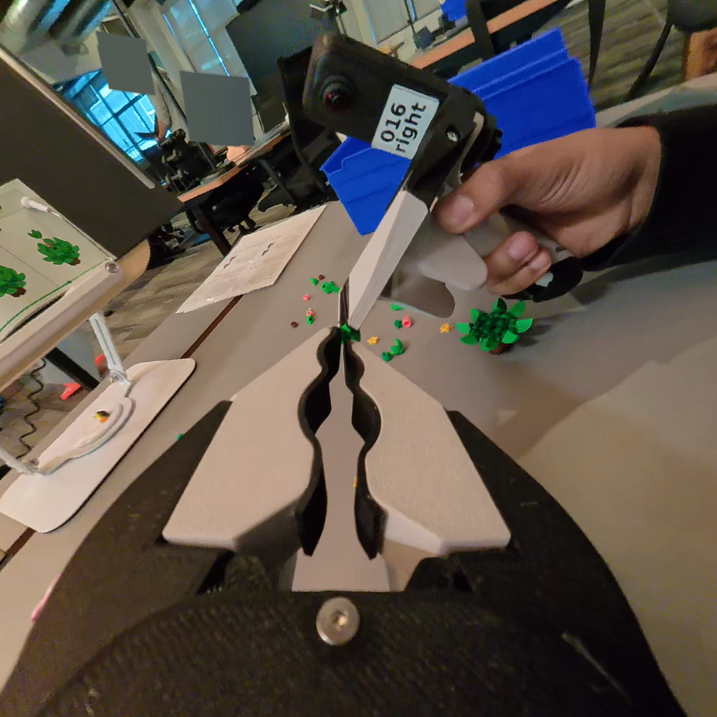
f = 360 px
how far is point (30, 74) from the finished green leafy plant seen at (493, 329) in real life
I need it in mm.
525

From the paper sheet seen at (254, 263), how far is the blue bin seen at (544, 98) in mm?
461

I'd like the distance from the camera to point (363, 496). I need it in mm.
77

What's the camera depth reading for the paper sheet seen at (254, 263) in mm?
640

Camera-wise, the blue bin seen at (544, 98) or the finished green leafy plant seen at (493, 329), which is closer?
finished green leafy plant

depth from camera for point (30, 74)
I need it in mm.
375

